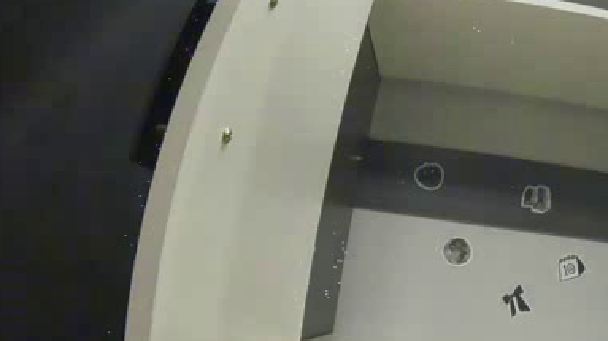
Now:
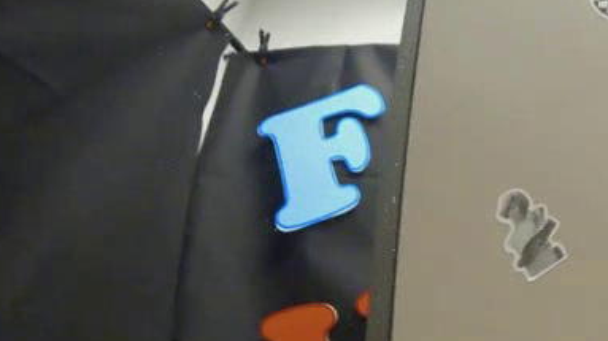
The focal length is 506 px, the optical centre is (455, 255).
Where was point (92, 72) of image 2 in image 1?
out of view
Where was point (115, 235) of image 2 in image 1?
[116, 100]
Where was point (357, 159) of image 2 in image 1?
hidden
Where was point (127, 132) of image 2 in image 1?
[138, 18]
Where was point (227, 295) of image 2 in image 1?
hidden
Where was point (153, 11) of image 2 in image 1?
out of view
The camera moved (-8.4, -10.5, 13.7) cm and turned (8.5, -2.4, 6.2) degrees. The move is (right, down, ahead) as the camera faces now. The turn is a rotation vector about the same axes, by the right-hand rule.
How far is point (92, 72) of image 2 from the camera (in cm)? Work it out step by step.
Same point in image 1: out of view, so can't triangulate
Estimated depth ≈ 59.3 cm
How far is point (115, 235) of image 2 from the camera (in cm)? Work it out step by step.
Same point in image 1: (116, 100)
Lens distortion: too large to triangulate
Estimated depth ≈ 66.2 cm
